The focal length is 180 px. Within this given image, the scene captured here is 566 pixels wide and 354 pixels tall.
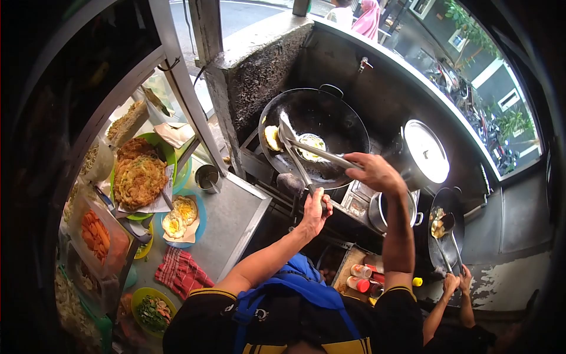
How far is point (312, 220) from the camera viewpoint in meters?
0.444

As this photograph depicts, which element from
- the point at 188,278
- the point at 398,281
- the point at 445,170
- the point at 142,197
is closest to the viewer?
the point at 398,281

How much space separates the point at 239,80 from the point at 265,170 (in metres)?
0.416

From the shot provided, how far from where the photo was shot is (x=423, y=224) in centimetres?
80.8

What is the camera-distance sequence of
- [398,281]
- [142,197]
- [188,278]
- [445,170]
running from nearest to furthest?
[398,281] → [142,197] → [188,278] → [445,170]

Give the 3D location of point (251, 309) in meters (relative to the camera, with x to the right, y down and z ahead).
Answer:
(-0.053, 0.196, 0.227)

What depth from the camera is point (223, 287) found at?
0.336 meters

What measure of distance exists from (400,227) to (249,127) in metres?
0.687

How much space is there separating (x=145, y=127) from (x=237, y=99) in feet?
1.210

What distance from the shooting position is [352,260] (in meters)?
0.689

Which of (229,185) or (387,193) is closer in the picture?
(387,193)

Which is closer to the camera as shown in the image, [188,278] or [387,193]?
[387,193]

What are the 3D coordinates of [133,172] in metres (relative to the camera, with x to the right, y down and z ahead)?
(-0.359, -0.023, 0.314)

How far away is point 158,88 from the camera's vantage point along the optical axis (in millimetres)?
316

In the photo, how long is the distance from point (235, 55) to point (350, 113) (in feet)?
1.868

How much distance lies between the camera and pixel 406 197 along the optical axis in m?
0.294

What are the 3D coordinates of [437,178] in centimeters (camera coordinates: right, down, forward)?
(66.4, -1.8, 58.4)

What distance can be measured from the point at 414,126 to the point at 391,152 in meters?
0.178

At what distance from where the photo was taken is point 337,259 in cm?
87.3

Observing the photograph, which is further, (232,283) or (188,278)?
(188,278)

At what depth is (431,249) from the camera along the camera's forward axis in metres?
0.709

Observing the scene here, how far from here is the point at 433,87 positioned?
21.39 inches

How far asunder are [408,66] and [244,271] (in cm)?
100.7
